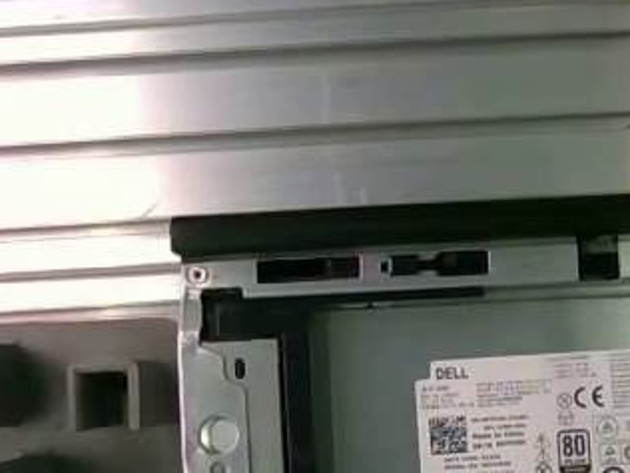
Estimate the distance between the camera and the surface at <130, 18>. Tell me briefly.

39.7 cm from the camera.

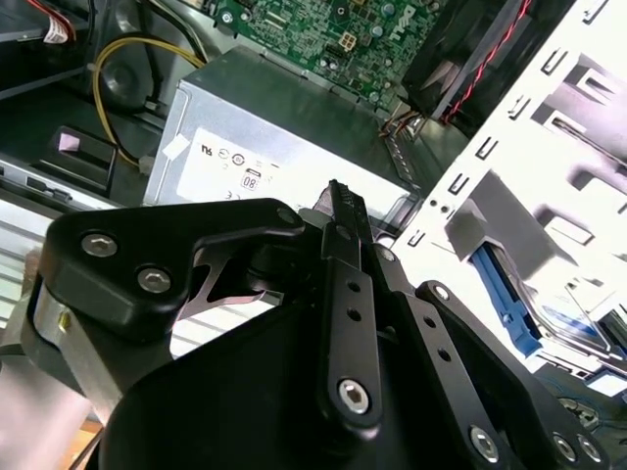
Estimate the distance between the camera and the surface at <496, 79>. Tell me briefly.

17.9 cm from the camera.

